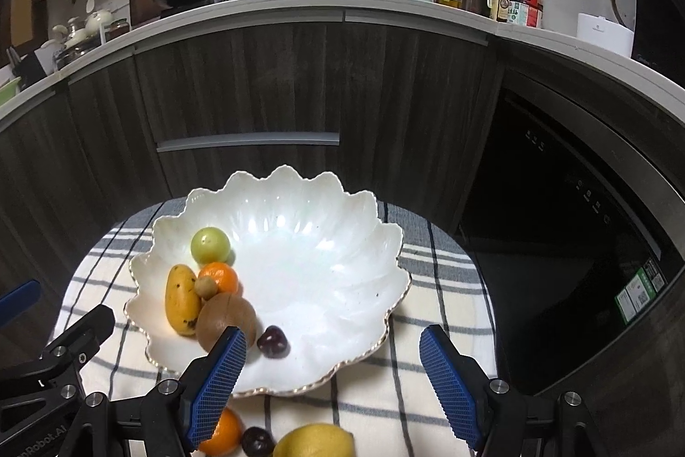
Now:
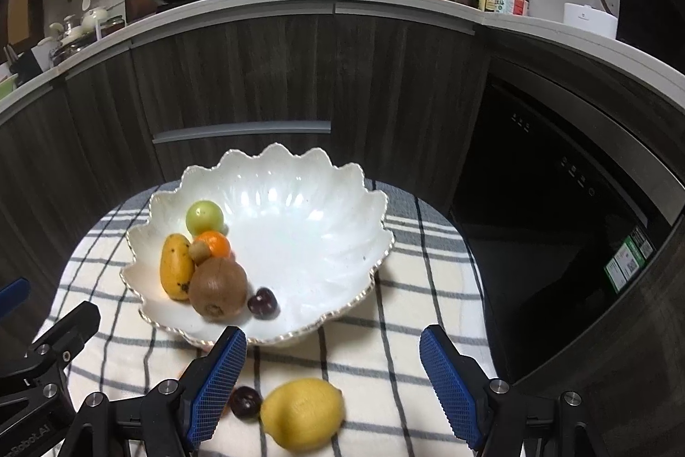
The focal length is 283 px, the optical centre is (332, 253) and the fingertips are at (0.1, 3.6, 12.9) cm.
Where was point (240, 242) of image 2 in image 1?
[247, 271]
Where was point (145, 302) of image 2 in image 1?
[151, 341]
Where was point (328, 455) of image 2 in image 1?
out of view
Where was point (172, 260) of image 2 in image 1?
[177, 295]
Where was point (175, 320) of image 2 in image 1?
[181, 359]
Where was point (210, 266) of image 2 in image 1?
[218, 304]
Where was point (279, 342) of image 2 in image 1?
[293, 394]
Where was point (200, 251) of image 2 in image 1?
[206, 288]
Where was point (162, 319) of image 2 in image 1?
[169, 359]
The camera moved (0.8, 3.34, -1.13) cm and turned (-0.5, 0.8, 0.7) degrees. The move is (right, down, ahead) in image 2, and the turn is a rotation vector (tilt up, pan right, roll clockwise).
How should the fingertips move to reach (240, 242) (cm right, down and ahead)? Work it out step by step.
Match in image 1: (247, 271)
Lens distortion: small
With the camera's turn undone = (247, 271) rotated by (0.5, -0.8, -0.7) degrees = (243, 270)
Parallax in y = 270 - 242 = 28 px
Pixels from centre = 270 - 253 = 17 px
Depth = (focal length · move down - pixels from centre · move ahead) / parallax = (283 · 3.34 - 17 · (-1.13)) / 28 = (945.22 - (-19.21)) / 28 = 964.43 / 28 = 34.4 cm
Right of the camera ≈ -11.6 cm
Down from the camera ≈ -1.4 cm
From the fingertips = (right, down, depth) - fingertips = (-11.6, -1.4, 34.4) - (0.1, 3.6, 12.9) = (-11.7, -5.0, 21.5) cm
Is that point where the fingertips would close? no
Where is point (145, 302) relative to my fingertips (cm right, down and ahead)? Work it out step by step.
Match in image 1: (151, 341)
Lens distortion: too large to triangulate
Estimated depth ≈ 20.9 cm
Right of the camera ≈ -16.6 cm
Down from the camera ≈ 4.4 cm
From the fingertips = (right, down, depth) - fingertips = (-16.6, 4.4, 20.9) - (0.1, 3.6, 12.9) = (-16.7, 0.8, 8.0) cm
Is that point where the fingertips would close? no
